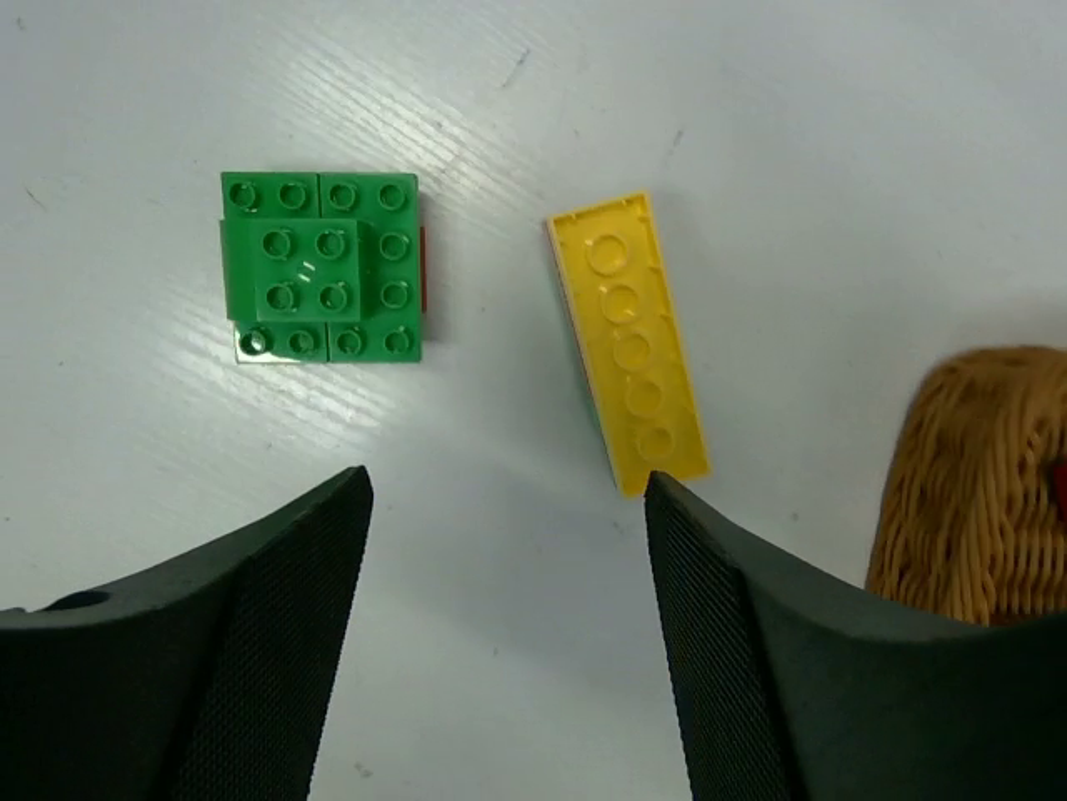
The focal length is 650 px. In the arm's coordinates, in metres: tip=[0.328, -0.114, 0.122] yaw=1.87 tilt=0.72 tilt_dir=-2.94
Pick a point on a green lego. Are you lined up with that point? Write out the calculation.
Green lego: at (320, 249)
Where the gripper would land, going straight down: (495, 401)
Offset right in the picture ≈ -0.054 m
Offset up in the picture ≈ 0.055 m
Picture right, in the arm's axes = (cos(yaw), sin(yaw)) = (cos(1.87), sin(1.87)) = (-0.295, 0.956)
Picture up, in the arm's axes = (-sin(yaw), cos(yaw)) = (-0.956, -0.295)
Move = offset right · picture right + offset up · picture up = -0.054 · (-0.295, 0.956) + 0.055 · (-0.956, -0.295) = (-0.037, -0.068) m
Goal = tip + move = (0.328, -0.114) + (-0.037, -0.068) = (0.291, -0.182) m
Distance to move = √((-0.037)² + (-0.068)²) = 0.077 m
Lined up (within 0.02 m)? 0.077 ≥ 0.02, so no
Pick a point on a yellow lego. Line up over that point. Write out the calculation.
Yellow lego: at (606, 242)
Where the gripper would land, going straight down: (495, 401)
Offset right in the picture ≈ 0.035 m
Offset up in the picture ≈ 0.058 m
Picture right, in the arm's axes = (cos(yaw), sin(yaw)) = (cos(1.87), sin(1.87)) = (-0.295, 0.956)
Picture up, in the arm's axes = (-sin(yaw), cos(yaw)) = (-0.956, -0.295)
Move = offset right · picture right + offset up · picture up = 0.035 · (-0.295, 0.956) + 0.058 · (-0.956, -0.295) = (-0.066, 0.016) m
Goal = tip + move = (0.328, -0.114) + (-0.066, 0.016) = (0.262, -0.098) m
Distance to move = √((-0.066)² + 0.016²) = 0.068 m
Already lined up (within 0.02 m)? 0.068 ≥ 0.02, so no
